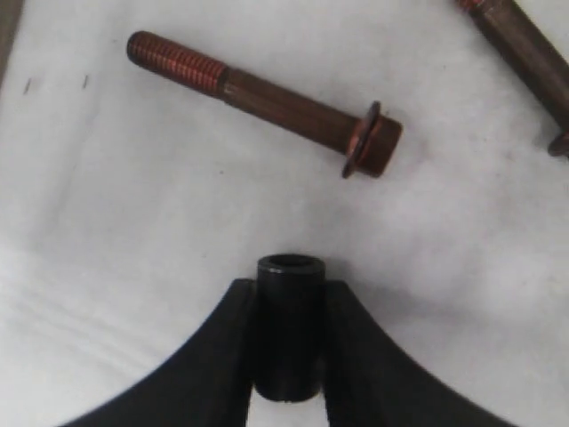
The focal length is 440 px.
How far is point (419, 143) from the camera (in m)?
0.12
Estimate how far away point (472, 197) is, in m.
0.12
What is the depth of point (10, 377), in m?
0.13
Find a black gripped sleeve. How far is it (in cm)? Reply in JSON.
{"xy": [291, 337], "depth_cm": 10.4}
